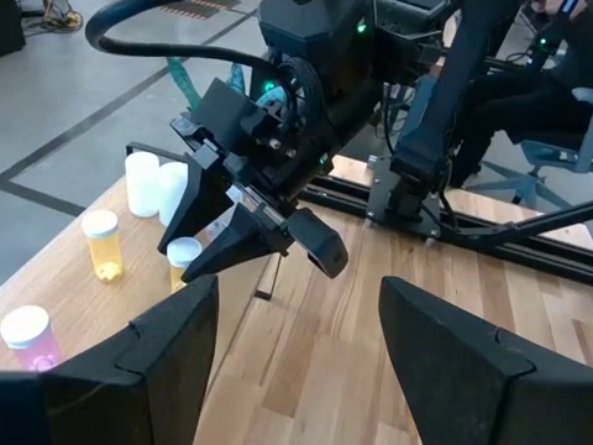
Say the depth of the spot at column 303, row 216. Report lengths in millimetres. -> 292 mm
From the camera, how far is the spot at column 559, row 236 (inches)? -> 29.4 in
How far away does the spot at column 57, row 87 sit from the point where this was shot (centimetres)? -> 265.8 cm
